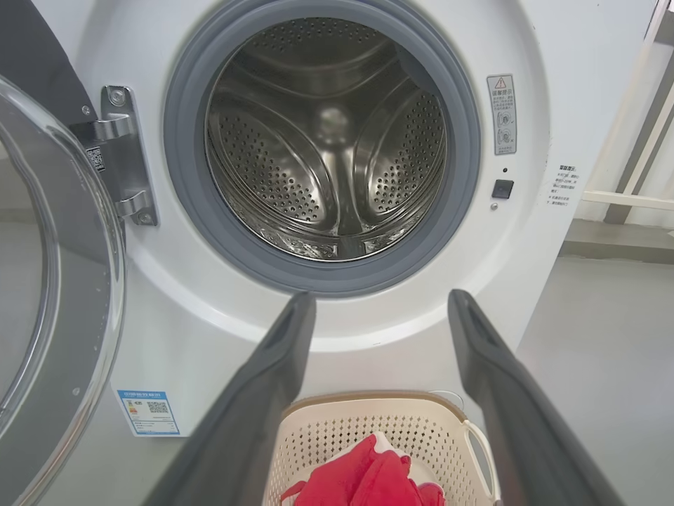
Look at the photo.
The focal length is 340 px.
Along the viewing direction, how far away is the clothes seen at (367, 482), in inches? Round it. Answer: 17 in from the camera.
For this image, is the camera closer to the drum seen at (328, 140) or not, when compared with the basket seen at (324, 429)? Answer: no
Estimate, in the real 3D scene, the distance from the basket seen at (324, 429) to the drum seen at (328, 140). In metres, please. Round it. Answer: The distance is about 0.55 m.
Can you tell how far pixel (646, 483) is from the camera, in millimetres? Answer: Estimated at 516 mm.
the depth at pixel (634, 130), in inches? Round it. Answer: It's 51 in away.
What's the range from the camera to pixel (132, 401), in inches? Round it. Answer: I'd estimate 21 in.
